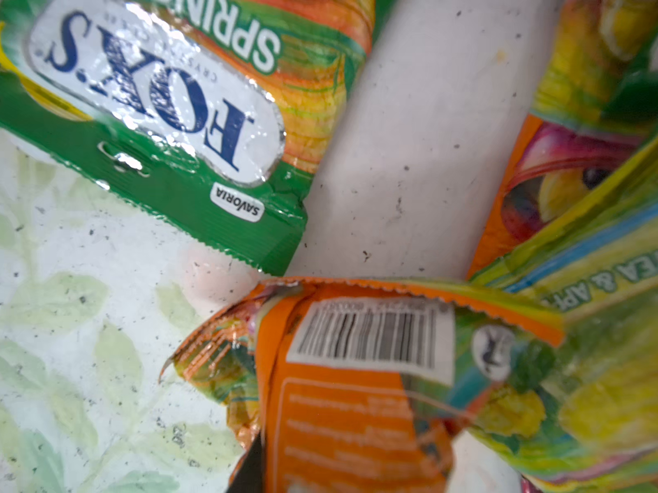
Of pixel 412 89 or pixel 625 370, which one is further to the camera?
pixel 412 89

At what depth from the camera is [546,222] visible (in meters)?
0.105

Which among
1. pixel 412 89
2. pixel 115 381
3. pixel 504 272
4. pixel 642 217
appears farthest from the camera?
pixel 115 381

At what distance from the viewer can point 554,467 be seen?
101 mm

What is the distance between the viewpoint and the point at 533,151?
108mm

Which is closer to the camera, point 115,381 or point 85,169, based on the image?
point 85,169

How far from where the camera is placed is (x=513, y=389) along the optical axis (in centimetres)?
9.6

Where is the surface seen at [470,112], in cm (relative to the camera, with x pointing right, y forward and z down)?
(6.0, 12.2, -5.3)

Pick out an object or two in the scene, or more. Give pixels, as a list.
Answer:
- crumpled orange packet [344, 406]

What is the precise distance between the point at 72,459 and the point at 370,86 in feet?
0.800

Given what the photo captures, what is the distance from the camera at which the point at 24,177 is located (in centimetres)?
13.0

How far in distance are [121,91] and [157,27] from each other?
24mm

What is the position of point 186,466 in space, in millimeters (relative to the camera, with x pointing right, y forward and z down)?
(-80, 147, 115)

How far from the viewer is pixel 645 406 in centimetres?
8.3

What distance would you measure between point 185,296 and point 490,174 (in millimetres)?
153

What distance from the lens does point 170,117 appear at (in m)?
0.101

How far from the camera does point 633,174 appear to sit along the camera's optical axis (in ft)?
0.264
